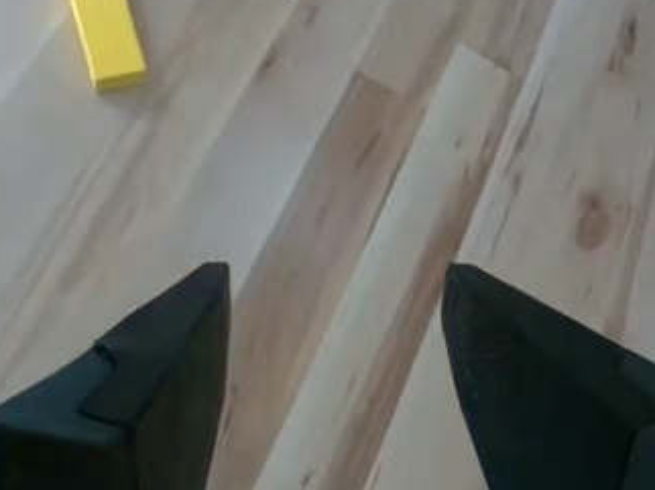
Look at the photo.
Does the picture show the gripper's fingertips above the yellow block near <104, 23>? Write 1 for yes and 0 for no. 0
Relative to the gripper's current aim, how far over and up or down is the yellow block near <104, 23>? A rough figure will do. 10 centimeters left, then 2 centimeters up
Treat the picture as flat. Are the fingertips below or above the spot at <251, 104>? below
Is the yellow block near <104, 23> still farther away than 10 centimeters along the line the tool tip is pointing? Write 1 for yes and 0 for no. 1
